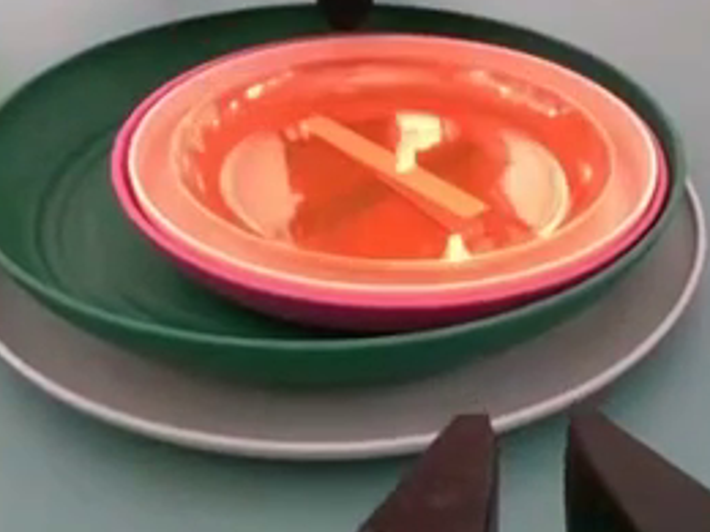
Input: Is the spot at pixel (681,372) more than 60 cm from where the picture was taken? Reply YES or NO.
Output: NO
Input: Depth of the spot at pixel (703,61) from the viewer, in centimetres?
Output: 46.8
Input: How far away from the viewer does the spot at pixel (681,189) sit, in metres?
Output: 0.302
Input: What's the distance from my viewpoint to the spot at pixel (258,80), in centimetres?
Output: 37.0
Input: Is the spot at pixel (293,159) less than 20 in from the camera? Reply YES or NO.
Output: YES
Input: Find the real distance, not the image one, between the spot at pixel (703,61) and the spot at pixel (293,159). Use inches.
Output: 10.0
